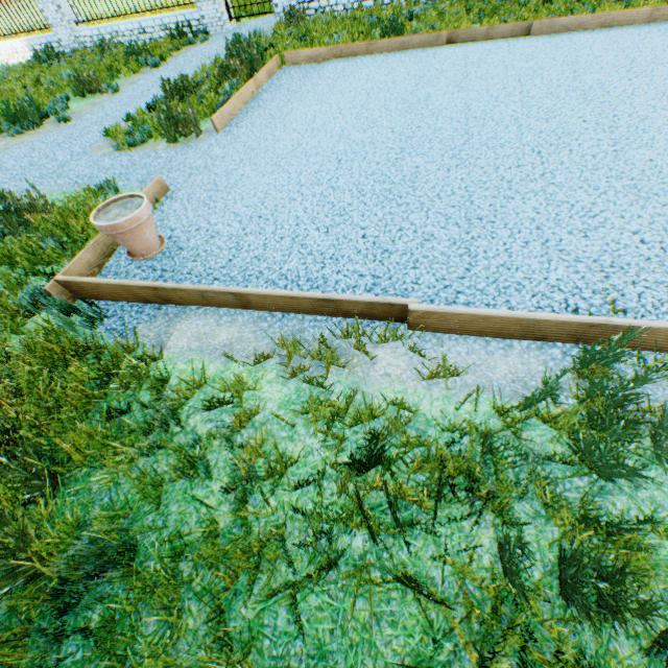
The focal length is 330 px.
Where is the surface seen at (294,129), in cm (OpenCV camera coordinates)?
(-53, -277, 453)

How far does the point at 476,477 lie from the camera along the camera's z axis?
160 centimetres

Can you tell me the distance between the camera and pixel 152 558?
1.76 metres

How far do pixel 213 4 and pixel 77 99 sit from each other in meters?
5.19

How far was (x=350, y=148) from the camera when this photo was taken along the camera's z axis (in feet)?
12.8

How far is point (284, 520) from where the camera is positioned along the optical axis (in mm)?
1781

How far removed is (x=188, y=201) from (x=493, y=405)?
12.2ft

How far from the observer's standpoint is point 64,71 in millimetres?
9211

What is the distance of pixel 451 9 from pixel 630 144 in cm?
675

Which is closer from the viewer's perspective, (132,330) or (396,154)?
(132,330)

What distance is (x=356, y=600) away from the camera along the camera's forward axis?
1.54 metres

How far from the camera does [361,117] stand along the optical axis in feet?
14.5

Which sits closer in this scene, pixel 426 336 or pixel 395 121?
pixel 426 336

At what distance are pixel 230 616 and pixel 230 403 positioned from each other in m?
1.11

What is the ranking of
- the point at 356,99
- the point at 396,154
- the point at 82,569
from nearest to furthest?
the point at 82,569
the point at 396,154
the point at 356,99

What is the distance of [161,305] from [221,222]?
1.03 meters

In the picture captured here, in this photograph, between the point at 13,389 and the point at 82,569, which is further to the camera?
the point at 13,389

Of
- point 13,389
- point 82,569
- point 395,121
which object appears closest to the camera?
point 82,569

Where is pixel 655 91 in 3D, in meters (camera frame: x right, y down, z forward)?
(3.58, -2.70, 3.71)

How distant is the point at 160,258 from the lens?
327 cm

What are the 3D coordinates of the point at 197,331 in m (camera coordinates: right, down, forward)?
(-1.09, -0.02, 2.67)

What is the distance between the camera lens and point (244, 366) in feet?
7.89

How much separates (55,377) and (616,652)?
3.35 meters
